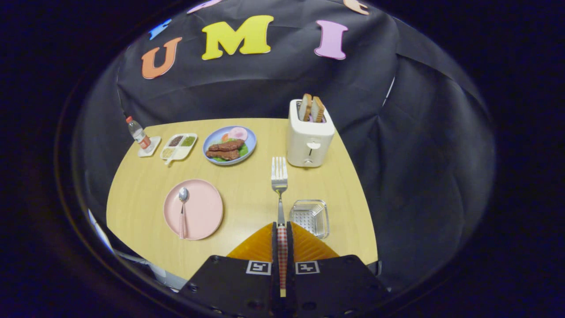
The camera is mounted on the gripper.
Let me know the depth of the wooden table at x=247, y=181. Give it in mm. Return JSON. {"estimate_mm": 421}
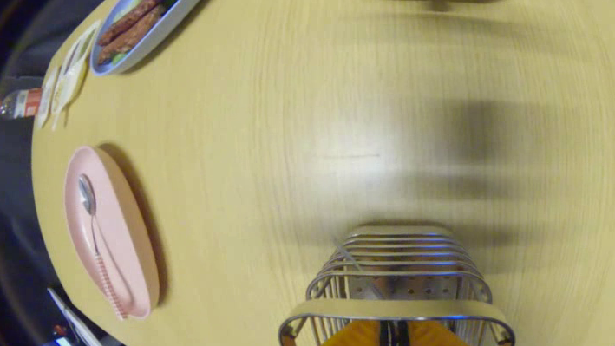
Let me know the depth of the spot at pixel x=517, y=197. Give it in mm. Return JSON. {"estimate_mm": 142}
